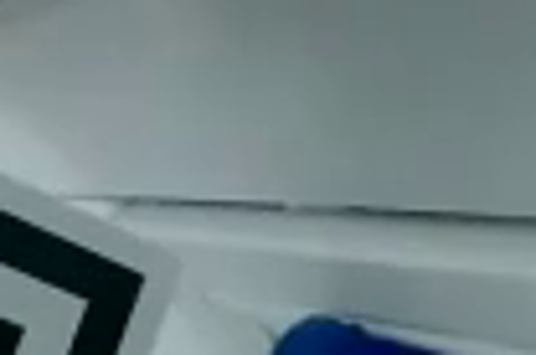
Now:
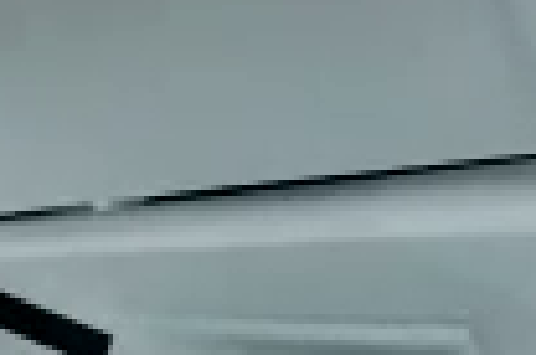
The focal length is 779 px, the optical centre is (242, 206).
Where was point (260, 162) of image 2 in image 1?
out of view
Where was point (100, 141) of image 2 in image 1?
[455, 151]
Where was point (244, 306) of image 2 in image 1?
out of view
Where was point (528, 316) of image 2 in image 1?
out of view
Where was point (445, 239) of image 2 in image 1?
out of view
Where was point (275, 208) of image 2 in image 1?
out of view
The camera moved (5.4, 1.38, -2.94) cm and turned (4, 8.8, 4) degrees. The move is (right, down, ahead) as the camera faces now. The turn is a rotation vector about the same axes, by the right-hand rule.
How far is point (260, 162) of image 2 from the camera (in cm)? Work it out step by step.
Match in image 1: out of view, so can't triangulate
Depth ≈ 16.5 cm
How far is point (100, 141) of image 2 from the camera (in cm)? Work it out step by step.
Match in image 1: (455, 151)
Lens distortion: small
With the camera's turn undone = (455, 151) rotated by (-4, -8.8, -4) degrees = (328, 196)
Parallax in x = 328 - 100 = 228 px
Pixels from centre = 328 - 242 = 86 px
Depth = (focal length · move right - pixels from centre · move ahead) / parallax = (779 · 5.4 - 86 · (-2.94)) / 228 = (4206.6 - (-252.84)) / 228 = 4459.44 / 228 = 19.6 cm
